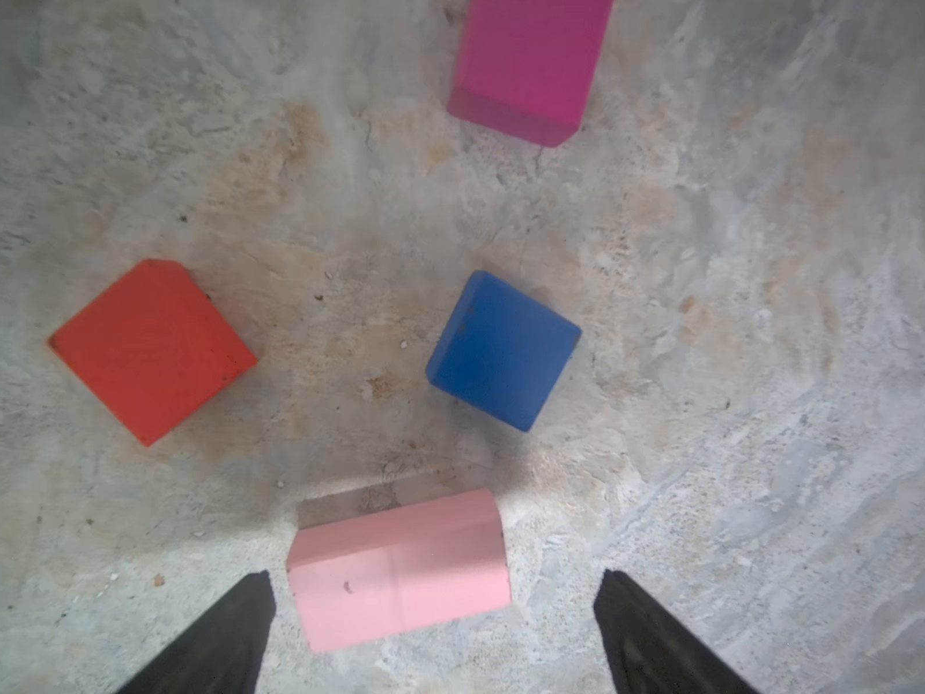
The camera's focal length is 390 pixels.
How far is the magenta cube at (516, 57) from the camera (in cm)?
8.7
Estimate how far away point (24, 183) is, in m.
0.092
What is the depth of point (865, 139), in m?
0.111
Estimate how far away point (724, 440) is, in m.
0.127
